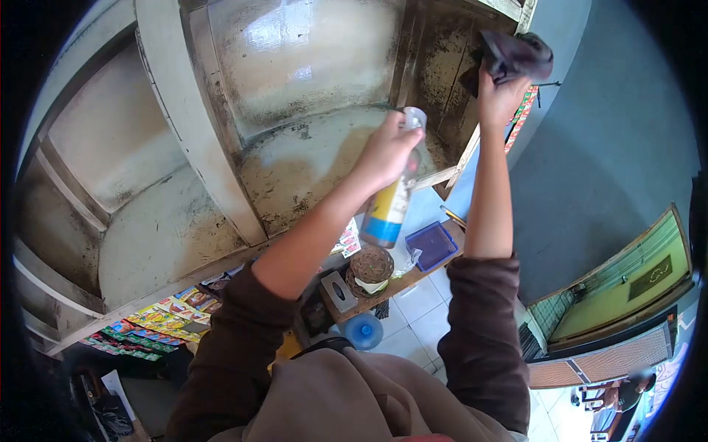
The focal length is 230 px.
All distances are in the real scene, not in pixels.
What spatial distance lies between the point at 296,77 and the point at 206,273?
37.5 centimetres

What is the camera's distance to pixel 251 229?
0.855ft

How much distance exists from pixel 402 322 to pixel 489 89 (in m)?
1.91

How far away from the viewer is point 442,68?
0.34 metres

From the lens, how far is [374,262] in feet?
4.33

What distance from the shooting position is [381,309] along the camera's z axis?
6.288 feet

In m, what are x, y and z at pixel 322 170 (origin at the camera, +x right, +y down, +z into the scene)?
(-0.062, -0.095, 0.364)

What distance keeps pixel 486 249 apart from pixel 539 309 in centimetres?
275.8

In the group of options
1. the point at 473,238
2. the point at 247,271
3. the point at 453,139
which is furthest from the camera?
the point at 453,139

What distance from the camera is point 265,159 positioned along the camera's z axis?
0.37 metres

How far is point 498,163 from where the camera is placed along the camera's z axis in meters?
0.27

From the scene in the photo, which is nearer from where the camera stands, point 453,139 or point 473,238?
point 473,238

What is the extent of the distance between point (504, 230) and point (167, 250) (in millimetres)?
517

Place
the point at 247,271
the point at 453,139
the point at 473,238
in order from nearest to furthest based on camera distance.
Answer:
1. the point at 247,271
2. the point at 473,238
3. the point at 453,139

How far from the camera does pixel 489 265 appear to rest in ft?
0.84

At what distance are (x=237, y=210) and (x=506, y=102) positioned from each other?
14.95 inches

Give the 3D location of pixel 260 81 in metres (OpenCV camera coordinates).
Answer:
(-0.180, -0.264, 0.317)

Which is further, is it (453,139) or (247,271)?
(453,139)

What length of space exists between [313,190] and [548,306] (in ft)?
10.38

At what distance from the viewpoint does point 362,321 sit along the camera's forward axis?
1.49m

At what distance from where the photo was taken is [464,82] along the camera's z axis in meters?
0.28

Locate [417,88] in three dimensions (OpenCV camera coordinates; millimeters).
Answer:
(130, -315, 430)
